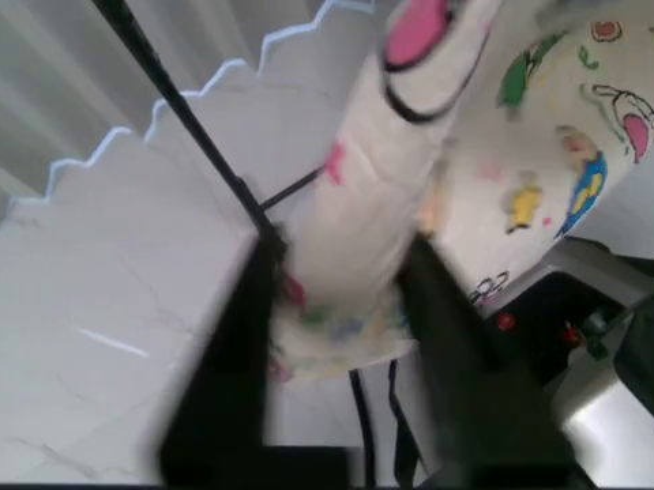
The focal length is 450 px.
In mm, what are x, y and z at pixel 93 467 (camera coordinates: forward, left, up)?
(976, 537, -513)

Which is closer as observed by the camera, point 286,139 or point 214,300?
point 214,300

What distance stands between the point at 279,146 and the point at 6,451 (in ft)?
3.447

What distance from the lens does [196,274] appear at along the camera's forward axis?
114.6cm

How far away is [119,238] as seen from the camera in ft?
4.012

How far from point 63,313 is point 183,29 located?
860 millimetres

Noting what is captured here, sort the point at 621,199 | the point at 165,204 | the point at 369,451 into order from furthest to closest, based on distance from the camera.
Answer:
the point at 165,204
the point at 621,199
the point at 369,451

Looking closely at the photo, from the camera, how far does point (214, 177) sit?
1261mm

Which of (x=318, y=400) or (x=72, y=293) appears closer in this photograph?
(x=318, y=400)

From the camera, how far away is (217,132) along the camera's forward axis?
1.328 meters

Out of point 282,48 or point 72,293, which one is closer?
point 72,293

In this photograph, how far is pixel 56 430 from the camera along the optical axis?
1.023m

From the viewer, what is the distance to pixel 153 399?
1.022 meters

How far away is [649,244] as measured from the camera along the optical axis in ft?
3.281

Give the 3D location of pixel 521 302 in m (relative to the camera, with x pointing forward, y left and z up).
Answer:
(0.752, -0.321, -0.096)

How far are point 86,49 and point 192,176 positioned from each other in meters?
0.422

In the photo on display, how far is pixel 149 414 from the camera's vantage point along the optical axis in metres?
1.007

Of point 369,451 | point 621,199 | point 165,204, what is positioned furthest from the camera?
point 165,204

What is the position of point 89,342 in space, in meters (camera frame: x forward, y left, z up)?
(1.106, 0.616, -0.253)

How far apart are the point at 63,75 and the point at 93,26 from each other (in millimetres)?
157

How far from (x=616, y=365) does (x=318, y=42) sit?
135.3cm

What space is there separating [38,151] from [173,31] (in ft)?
1.776

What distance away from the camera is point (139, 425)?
3.284ft
